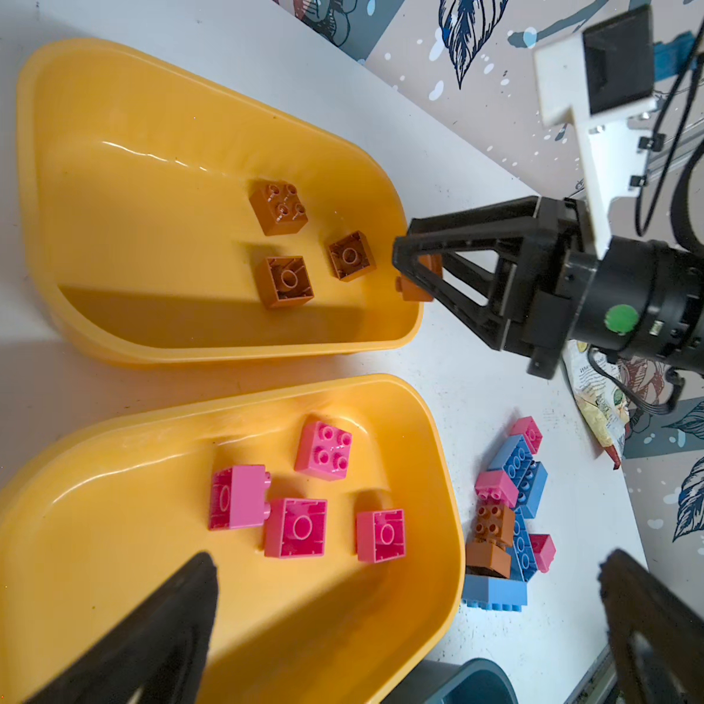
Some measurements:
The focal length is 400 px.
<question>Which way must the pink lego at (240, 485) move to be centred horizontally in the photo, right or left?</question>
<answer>right</answer>
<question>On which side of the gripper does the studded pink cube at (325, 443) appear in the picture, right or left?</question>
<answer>left</answer>
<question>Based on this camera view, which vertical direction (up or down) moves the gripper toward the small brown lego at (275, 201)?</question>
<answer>up</answer>
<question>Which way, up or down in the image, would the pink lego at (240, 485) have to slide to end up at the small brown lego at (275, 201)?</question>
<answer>up</answer>
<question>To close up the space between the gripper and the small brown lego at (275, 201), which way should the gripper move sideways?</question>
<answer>left</answer>
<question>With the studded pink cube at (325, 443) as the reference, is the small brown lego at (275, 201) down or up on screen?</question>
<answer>up</answer>
